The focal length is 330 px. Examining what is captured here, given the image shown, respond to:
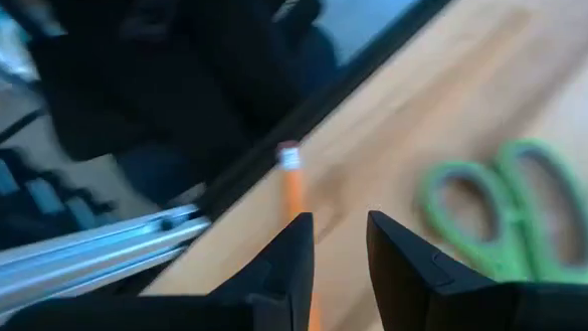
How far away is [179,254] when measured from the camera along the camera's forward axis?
177 millimetres

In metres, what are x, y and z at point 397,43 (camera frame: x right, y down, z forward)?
(0.070, -0.082, 0.218)

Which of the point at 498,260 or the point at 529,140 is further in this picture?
the point at 529,140

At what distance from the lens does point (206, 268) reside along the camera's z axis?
17.1 cm

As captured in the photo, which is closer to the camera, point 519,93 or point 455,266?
point 455,266

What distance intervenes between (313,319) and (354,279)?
0.026 metres

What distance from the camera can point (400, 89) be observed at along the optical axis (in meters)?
0.201

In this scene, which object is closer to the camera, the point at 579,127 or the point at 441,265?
the point at 441,265

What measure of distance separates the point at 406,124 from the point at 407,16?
0.291ft

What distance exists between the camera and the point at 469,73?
0.197 metres

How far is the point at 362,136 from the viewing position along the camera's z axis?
0.190 m

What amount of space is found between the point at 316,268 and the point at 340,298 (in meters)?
0.018

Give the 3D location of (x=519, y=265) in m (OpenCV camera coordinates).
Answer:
(0.097, 0.043, 0.136)

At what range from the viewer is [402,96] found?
0.198m

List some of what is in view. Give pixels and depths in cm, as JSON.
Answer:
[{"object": "orange pencil", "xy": [294, 192], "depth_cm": 18.1}]

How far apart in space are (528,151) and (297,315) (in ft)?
0.520

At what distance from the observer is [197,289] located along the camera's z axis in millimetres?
166

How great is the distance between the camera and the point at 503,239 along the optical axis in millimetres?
141
